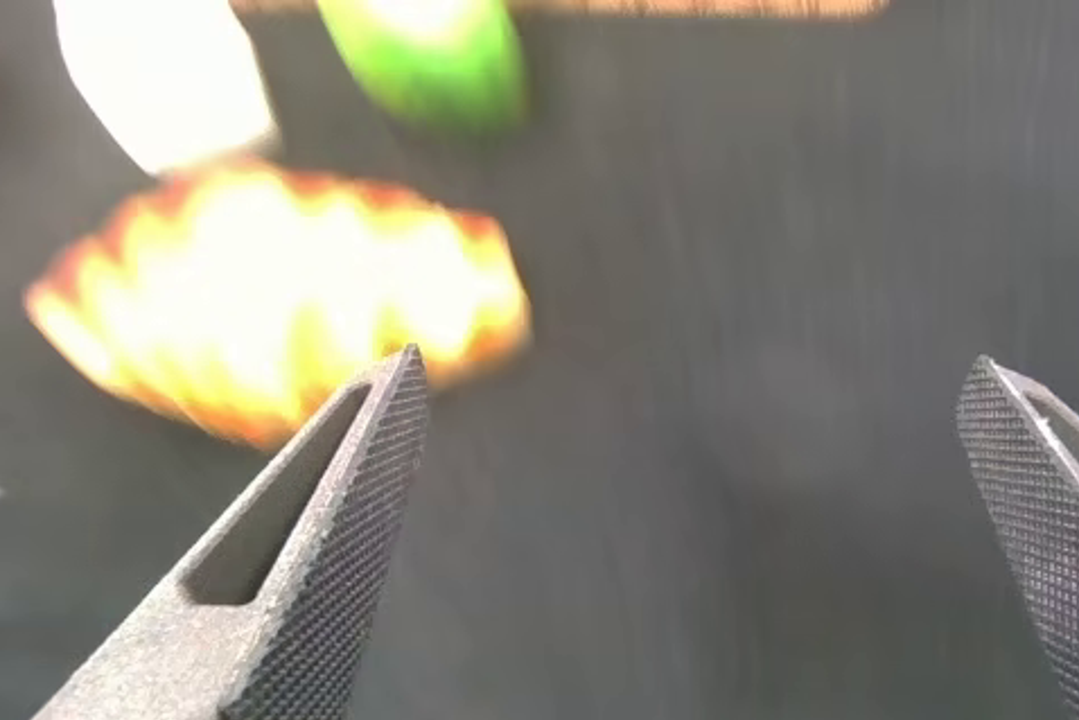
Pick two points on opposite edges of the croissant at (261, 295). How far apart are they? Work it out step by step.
Real size ≈ 15.1 cm
Edge pixels: (72, 365), (481, 214)
Size in pixels = sqrt((481 - 72)^2 + (365 - 214)^2) = 436 px
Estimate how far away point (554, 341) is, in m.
0.27
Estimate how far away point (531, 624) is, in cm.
22.4
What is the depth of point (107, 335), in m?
0.23
